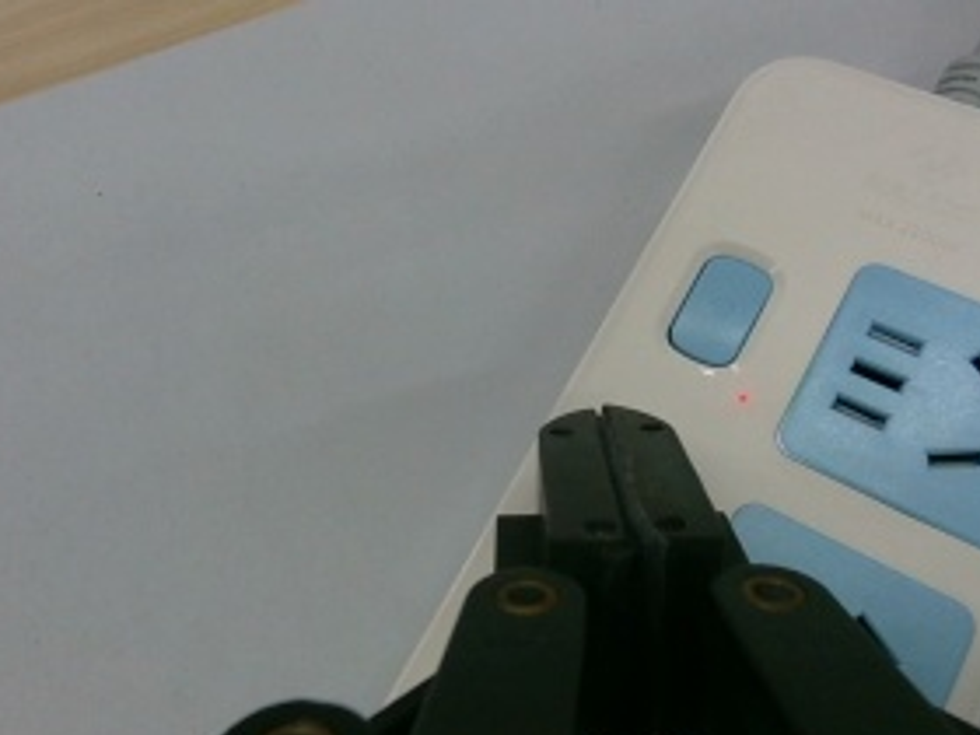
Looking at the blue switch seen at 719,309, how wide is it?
1.2 cm.

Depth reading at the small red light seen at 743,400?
11.2 cm.

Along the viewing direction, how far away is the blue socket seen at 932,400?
10.7 cm.

